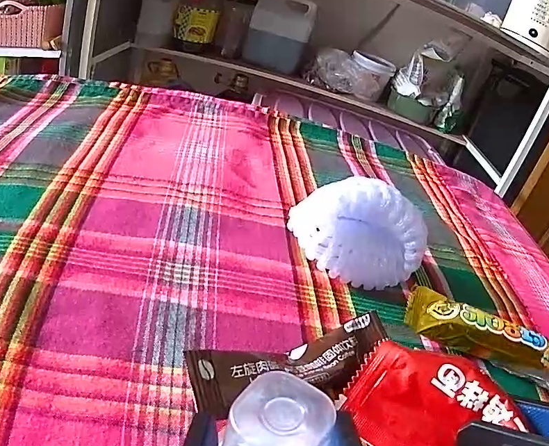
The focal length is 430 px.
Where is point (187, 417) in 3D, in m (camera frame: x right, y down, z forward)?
(-0.030, 0.066, 0.134)

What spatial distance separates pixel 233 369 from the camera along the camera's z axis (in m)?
0.15

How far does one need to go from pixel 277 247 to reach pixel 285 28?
96.1 centimetres

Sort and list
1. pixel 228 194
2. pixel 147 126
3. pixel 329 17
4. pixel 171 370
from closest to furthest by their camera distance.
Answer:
1. pixel 171 370
2. pixel 228 194
3. pixel 147 126
4. pixel 329 17

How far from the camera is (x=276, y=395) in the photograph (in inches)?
3.92

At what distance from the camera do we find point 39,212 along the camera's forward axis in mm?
201

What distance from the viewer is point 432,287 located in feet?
0.81

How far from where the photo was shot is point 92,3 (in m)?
0.75

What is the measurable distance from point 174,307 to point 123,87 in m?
0.28

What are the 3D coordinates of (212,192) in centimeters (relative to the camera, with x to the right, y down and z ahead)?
(-3.8, -1.9, 26.0)

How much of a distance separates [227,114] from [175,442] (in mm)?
308

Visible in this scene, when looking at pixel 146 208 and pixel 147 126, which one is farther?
pixel 147 126

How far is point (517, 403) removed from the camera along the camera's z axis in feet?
0.47

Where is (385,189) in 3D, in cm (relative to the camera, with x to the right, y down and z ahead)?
(5.3, -1.8, 20.3)

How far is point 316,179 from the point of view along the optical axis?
31.9 centimetres

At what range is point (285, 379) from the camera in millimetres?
103

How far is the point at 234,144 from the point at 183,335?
197 millimetres

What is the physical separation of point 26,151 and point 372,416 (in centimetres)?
25.8

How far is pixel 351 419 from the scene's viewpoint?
0.10 meters

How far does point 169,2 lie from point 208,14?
109 millimetres

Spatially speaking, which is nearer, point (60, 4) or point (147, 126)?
point (147, 126)

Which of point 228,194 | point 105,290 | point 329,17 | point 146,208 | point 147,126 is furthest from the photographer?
point 329,17

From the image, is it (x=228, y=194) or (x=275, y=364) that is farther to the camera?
(x=228, y=194)
